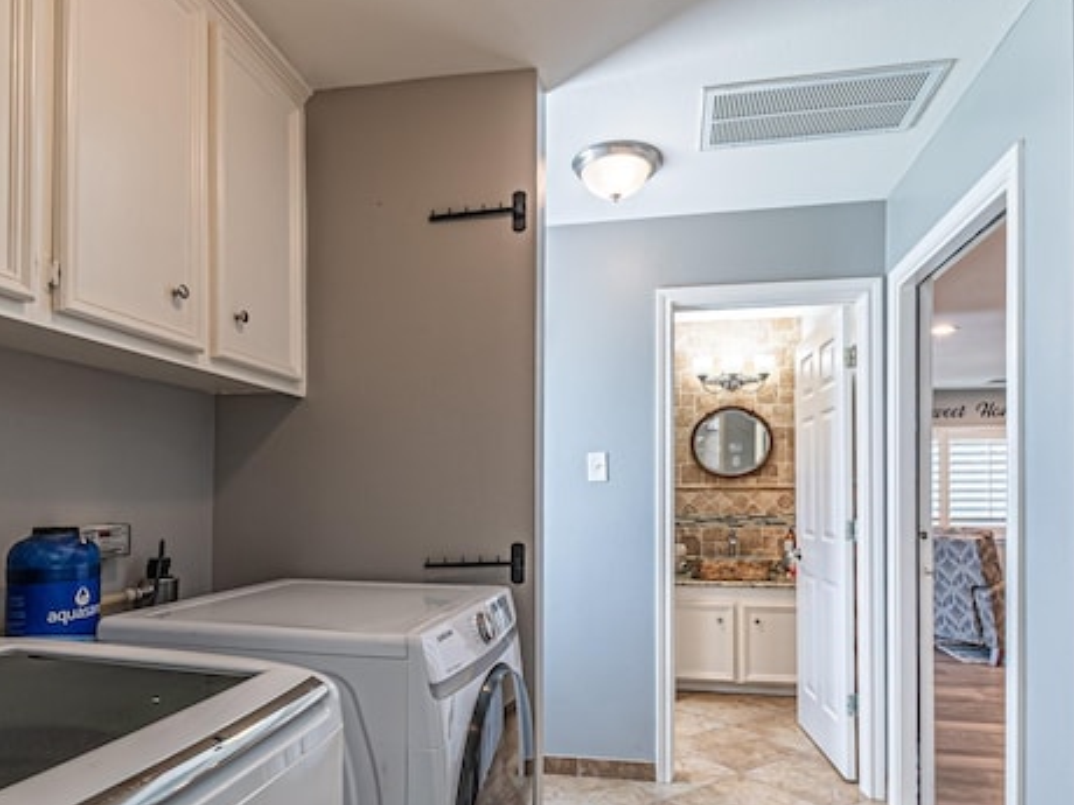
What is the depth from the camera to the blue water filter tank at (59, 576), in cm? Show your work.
Edge pixels: (52, 526), (52, 637)
Real span parallel to the image plane ≈ 21.7 cm
Span in the image = 637 - 526 = 111 px
Focal length ≈ 660 px
Depth = focal length * real span / span in the image = 660 * 21.7 / 111 = 129.0 cm
